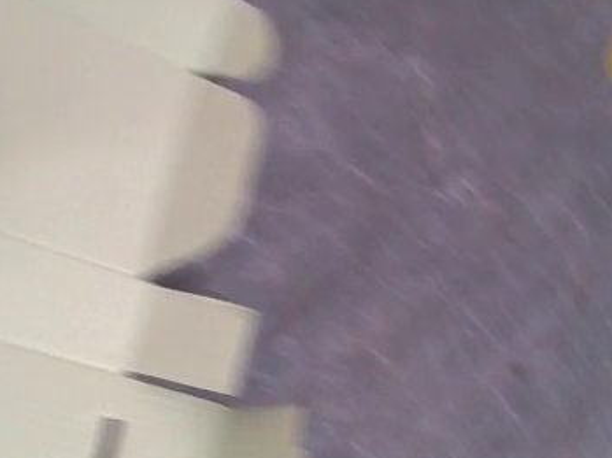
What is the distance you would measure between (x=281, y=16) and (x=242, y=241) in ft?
0.39

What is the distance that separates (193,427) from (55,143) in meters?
0.13

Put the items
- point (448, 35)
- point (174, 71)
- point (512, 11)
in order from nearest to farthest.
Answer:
point (174, 71) → point (448, 35) → point (512, 11)

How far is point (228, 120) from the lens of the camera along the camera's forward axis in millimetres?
320

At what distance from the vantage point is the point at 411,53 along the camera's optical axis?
15.38 inches

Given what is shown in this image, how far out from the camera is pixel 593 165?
44.8cm

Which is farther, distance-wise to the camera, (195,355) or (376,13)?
(376,13)

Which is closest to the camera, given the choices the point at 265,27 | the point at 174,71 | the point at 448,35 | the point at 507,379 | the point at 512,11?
the point at 174,71

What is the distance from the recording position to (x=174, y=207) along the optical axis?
29.6 cm

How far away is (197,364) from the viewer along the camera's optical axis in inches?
11.23

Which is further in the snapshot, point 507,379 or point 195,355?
point 507,379

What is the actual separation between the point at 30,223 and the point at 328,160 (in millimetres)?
149

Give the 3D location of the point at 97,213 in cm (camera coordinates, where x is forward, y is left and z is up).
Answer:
(27.7, 8.6, 0.7)

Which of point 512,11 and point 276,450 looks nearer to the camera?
point 276,450

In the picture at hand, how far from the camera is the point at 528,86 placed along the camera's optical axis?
43.4 cm

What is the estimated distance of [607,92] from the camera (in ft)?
1.55

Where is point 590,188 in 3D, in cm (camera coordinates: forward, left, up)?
(44.2, -16.9, 2.4)

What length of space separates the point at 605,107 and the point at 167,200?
1.016ft

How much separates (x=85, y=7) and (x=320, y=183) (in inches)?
5.31

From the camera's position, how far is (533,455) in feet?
1.21

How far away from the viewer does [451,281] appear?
0.37 meters

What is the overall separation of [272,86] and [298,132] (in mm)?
26

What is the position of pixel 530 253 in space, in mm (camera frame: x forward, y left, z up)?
(402, -123, -14)
